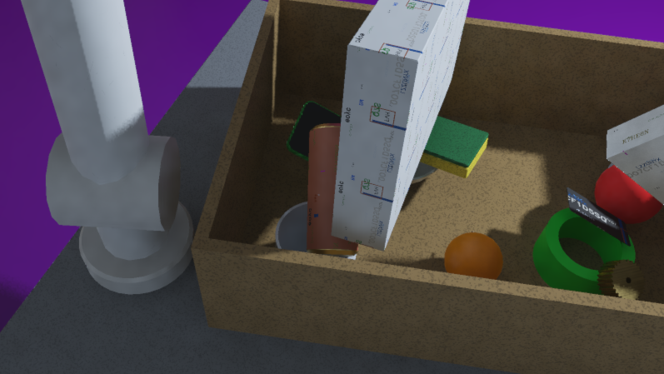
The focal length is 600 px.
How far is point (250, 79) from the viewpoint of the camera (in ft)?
2.268

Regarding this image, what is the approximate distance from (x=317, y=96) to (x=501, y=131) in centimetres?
28.1

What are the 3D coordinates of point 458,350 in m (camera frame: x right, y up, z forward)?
(0.136, -0.175, 0.649)

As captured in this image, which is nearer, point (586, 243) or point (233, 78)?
point (586, 243)

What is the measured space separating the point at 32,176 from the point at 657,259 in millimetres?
1760

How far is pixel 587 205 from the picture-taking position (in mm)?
745

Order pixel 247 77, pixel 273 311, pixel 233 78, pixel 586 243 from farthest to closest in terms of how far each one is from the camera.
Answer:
pixel 233 78 → pixel 586 243 → pixel 247 77 → pixel 273 311

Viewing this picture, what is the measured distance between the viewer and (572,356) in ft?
2.053

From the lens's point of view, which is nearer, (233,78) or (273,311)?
(273,311)

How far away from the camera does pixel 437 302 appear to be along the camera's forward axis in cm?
57.3

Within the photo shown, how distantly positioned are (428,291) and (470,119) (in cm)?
42.2

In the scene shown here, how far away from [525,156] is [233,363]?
501 millimetres

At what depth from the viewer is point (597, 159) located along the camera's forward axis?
87.9 centimetres

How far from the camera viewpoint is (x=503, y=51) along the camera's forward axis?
809 millimetres

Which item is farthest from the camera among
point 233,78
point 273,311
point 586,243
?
point 233,78

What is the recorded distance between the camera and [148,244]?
26.80 inches

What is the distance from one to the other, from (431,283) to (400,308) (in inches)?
2.36

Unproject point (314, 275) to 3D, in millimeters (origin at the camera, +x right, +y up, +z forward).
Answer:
(-16, -82, 561)

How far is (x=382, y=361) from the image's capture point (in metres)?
0.675

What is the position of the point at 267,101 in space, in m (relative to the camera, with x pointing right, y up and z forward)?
(-0.086, 0.114, 0.803)

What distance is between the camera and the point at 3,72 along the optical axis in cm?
216.1

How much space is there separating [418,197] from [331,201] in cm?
24.2
